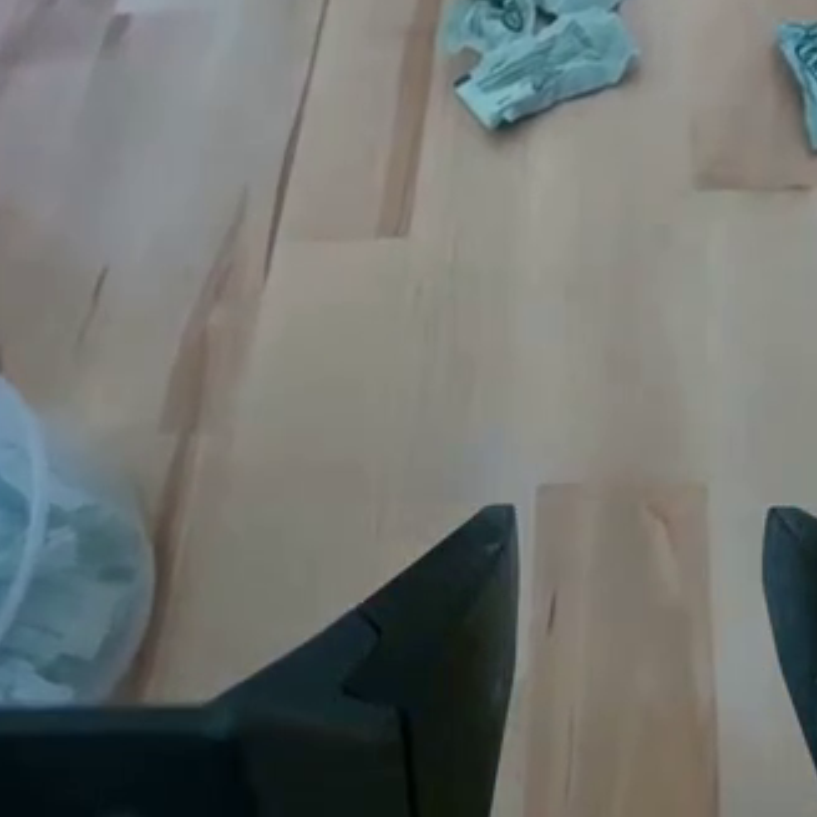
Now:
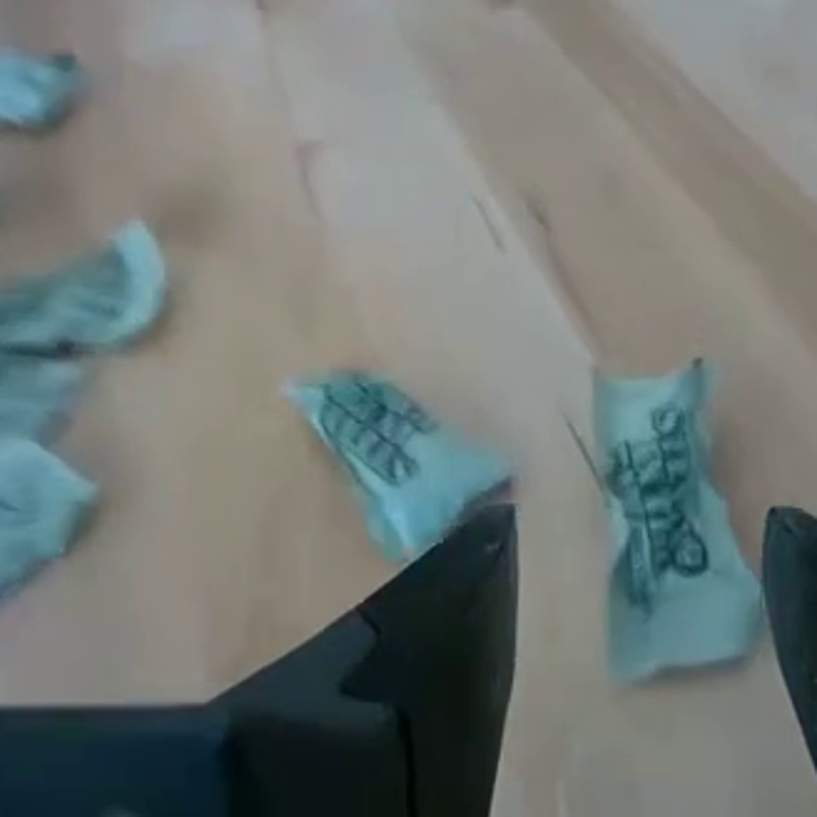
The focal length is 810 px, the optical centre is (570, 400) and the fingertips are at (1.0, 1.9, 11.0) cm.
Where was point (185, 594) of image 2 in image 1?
[684, 127]
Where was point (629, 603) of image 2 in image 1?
out of view
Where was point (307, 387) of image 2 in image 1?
[788, 25]
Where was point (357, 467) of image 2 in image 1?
[811, 81]
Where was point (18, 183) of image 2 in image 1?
out of view
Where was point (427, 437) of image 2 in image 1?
out of view
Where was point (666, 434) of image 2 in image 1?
out of view
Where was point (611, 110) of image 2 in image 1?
out of view
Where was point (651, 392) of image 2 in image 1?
out of view
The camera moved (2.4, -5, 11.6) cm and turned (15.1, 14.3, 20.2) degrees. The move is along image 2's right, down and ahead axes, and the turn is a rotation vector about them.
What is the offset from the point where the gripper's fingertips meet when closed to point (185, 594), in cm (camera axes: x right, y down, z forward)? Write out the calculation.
Match in image 1: (684, 127)
Lens distortion: small
Without the rotation = (684, 127) rotated by (-15.1, -14.3, -20.2) degrees = (423, 359)
Parallax in x = 423 − 185 = 238 px
Pixels from centre = 423 − 570 = -147 px
Depth = (focal length × move right − pixels from centre × move ahead) / parallax = (810 × 2.4 − (-147) × 11.6) / 238 = (1944 − (-1705.2)) / 238 = 3649.2 / 238 = 15.3 cm
Right of the camera = (x − centre x) × depth / focal length = (185 − 570) × 15.3 / 810 = -7.3 cm
Down from the camera = (y − centre y) × depth / focal length = (594 − 400) × 15.3 / 810 = 3.7 cm
From the fingertips = (right, down, depth) − fingertips = (-7.3, 3.7, 15.3) − (1.0, 1.9, 11.0) = (-8.3, 1.8, 4.3) cm
If I closed now, would that point be between the fingertips? no
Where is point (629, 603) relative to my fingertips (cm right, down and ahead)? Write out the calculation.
Match in image 1: out of view, so can't triangulate
Depth ≈ 13.9 cm
Right of the camera = (x − centre x) × depth / focal length = (629 − 570) × 13.9 / 810 = 1.0 cm
Down from the camera = (y − centre y) × depth / focal length = (603 − 400) × 13.9 / 810 = 3.5 cm
From the fingertips = (right, down, depth) − fingertips = (1.0, 3.5, 13.9) − (1.0, 1.9, 11.0) = (0.0, 1.6, 2.9) cm
If I closed now, would that point be between the fingertips? no
